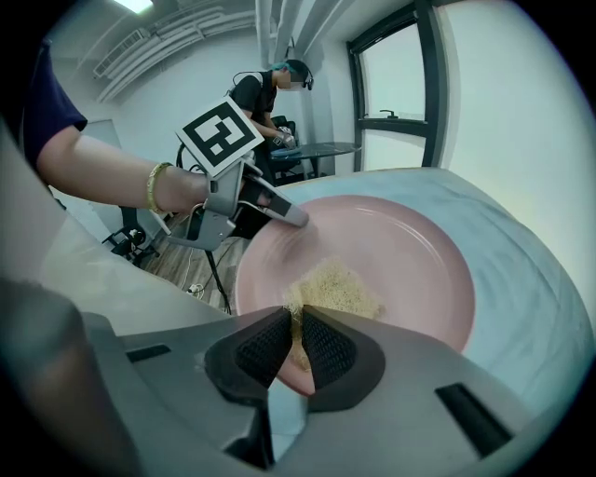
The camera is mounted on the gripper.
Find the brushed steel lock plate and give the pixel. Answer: brushed steel lock plate not found
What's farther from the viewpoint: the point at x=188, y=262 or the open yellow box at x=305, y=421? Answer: not in view
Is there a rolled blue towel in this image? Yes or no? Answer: no
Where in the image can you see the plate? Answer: x=410, y=252
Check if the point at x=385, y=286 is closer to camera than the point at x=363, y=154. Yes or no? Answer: yes
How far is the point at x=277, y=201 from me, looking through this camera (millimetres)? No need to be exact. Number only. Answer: 166
